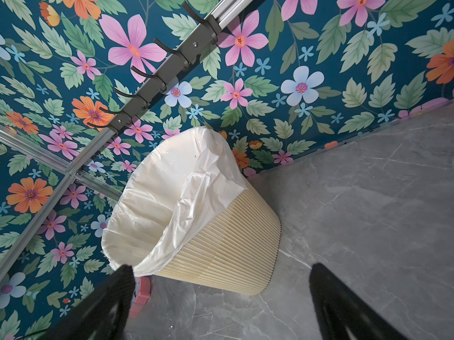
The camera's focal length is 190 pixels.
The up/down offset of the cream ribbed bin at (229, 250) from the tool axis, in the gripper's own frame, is 179 millimeters down.
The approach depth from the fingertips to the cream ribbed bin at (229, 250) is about 168 millimeters.
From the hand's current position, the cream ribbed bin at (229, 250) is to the right.
